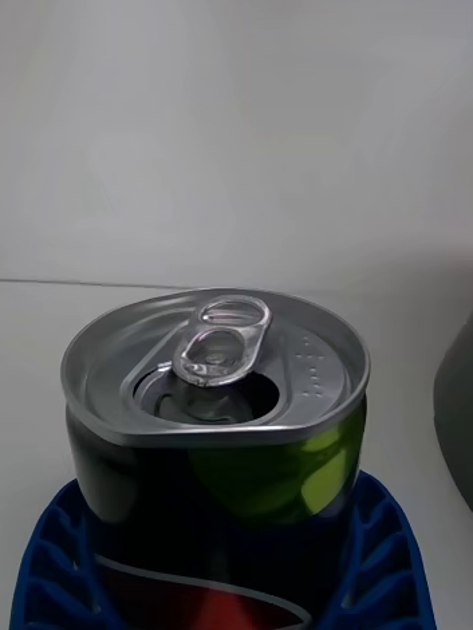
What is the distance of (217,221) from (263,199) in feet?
0.13

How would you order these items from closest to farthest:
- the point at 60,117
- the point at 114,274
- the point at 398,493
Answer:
the point at 398,493, the point at 114,274, the point at 60,117

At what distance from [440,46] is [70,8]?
0.38m

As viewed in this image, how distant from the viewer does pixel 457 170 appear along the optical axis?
399 millimetres

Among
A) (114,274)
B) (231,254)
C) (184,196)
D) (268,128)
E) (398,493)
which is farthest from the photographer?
(268,128)

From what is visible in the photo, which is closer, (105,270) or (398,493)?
(398,493)

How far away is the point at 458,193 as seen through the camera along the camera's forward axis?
0.38m

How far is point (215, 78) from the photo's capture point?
414 mm

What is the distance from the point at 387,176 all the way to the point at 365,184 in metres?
0.02

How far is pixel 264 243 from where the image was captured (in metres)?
0.30

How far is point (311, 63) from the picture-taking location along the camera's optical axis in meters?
0.47

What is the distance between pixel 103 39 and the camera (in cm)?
41.9

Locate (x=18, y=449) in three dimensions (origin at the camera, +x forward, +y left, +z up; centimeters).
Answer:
(19.7, 8.2, -5.1)

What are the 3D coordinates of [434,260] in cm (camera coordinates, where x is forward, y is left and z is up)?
(32.3, -12.1, 3.3)

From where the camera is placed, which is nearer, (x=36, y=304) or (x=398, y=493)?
(x=398, y=493)

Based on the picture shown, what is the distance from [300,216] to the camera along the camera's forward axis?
0.32 metres

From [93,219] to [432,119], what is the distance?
313 millimetres

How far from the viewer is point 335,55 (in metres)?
0.49

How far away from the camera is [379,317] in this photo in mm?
282

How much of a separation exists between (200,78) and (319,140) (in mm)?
109

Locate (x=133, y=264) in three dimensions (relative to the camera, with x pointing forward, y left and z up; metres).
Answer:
(0.270, 0.053, 0.026)

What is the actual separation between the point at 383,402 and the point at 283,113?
25.1 centimetres

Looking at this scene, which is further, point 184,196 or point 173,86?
point 173,86
